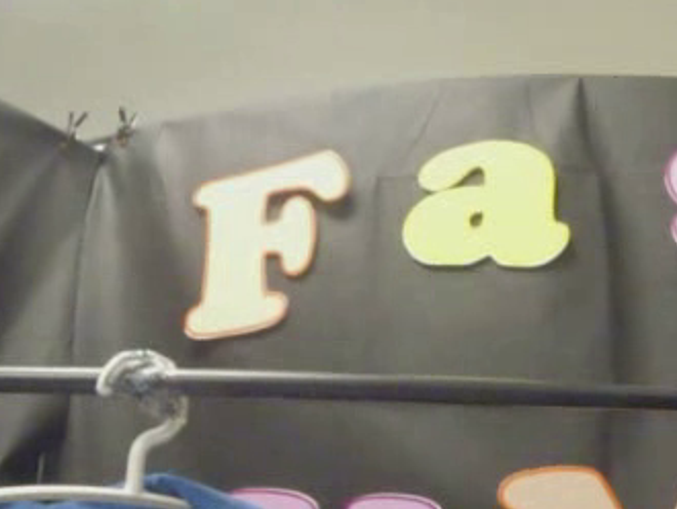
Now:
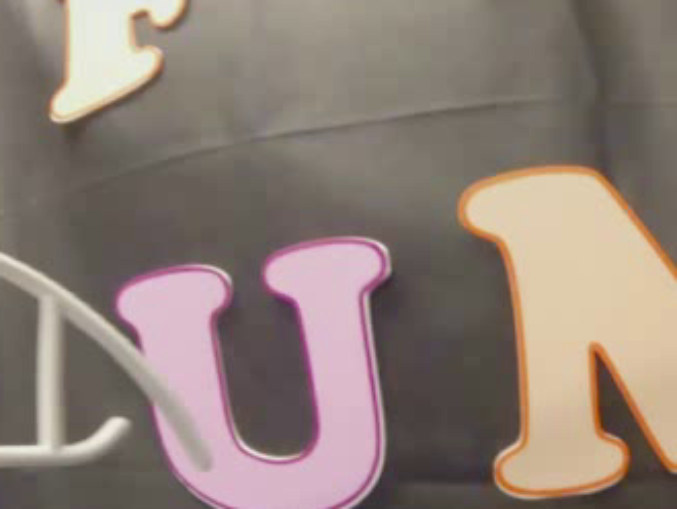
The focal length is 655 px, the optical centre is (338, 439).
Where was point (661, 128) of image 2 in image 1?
[653, 435]
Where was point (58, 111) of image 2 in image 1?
[192, 328]
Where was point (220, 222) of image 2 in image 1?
[316, 456]
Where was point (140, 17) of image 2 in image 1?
[272, 259]
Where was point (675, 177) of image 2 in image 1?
[656, 473]
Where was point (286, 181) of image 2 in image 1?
[373, 441]
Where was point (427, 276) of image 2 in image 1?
out of view
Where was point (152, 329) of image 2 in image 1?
out of view
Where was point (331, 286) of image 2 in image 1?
out of view
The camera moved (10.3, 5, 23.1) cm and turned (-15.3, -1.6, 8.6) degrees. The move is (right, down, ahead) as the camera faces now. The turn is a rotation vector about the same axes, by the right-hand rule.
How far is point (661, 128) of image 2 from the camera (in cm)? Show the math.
In image 1: (653, 435)
Lens distortion: too large to triangulate
Depth by eye ≈ 46.5 cm
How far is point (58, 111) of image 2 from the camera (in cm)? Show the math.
In image 1: (192, 328)
Lens distortion: too large to triangulate
Depth by eye ≈ 66.9 cm
